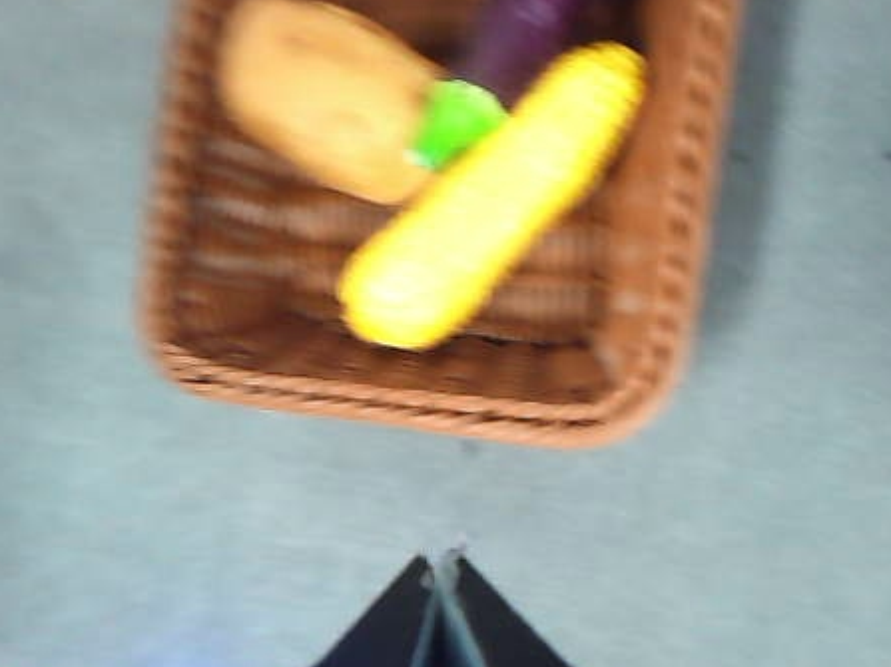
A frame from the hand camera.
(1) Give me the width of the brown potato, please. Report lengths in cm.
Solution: 5.2 centimeters.
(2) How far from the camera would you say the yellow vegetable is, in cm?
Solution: 30.1 centimeters.
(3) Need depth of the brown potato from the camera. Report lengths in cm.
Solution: 29.5 centimeters.
